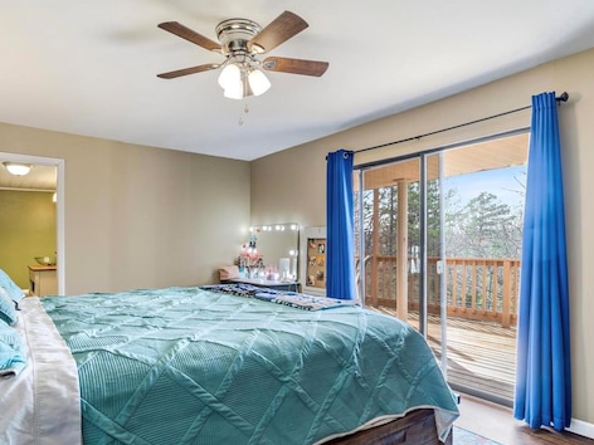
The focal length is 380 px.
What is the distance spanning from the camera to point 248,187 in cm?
589

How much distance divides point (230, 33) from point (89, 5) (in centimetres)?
76

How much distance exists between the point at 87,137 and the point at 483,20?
4.11m

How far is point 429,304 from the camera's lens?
3651 mm

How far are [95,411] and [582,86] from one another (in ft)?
10.9

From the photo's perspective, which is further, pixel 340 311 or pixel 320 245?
pixel 320 245

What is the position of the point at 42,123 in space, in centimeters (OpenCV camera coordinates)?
(-271, -105, 392)

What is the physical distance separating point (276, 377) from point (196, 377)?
0.33 meters

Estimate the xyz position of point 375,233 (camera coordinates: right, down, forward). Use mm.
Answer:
(869, 130, 4334)

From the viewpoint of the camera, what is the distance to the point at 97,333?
1.51m

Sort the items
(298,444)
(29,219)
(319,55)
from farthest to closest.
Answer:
(29,219) → (319,55) → (298,444)

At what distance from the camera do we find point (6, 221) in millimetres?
7269

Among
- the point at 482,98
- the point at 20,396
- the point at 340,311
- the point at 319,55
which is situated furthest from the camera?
the point at 482,98

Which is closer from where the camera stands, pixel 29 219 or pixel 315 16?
pixel 315 16

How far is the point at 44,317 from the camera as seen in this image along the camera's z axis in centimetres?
179

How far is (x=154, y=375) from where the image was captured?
115cm

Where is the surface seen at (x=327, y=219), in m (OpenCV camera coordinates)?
(0.34, -0.03, 4.36)

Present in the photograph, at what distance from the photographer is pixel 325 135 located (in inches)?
182

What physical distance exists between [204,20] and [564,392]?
328 centimetres

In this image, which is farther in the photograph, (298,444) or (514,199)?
(514,199)

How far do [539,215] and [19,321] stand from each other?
3.18m

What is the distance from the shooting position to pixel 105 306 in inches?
86.1

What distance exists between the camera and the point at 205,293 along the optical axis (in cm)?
278
